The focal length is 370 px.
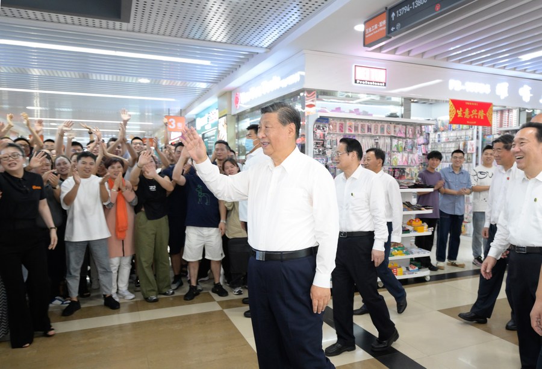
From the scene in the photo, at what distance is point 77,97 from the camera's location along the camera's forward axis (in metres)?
10.9

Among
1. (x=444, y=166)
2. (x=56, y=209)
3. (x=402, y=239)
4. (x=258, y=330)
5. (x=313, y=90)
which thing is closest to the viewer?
(x=258, y=330)

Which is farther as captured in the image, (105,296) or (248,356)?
(105,296)

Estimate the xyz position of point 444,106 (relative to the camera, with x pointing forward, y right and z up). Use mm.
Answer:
(10797, 5104, 2299)

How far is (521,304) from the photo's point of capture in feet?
7.84

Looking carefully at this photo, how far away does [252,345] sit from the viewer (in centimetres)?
319

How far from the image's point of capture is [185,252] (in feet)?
14.5

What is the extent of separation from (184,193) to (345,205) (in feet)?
8.20

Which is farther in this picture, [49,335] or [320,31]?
[320,31]

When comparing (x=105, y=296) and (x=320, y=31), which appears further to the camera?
(x=320, y=31)

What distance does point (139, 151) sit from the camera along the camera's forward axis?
5.34 metres

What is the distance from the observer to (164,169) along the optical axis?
485cm

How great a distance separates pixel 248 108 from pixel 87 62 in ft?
11.0

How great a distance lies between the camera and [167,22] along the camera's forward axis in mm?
5188

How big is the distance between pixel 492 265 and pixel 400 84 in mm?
4793

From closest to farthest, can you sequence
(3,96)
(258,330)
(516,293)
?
(258,330)
(516,293)
(3,96)

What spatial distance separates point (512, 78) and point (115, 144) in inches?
321

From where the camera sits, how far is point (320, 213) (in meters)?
1.88

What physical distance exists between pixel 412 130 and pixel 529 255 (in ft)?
13.5

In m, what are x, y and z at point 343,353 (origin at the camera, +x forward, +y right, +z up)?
(3.00, 0.59, -1.38)

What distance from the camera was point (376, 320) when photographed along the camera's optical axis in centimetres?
300

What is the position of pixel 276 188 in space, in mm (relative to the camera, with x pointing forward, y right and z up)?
(1948, 27, -21)

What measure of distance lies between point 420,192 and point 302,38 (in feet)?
9.72
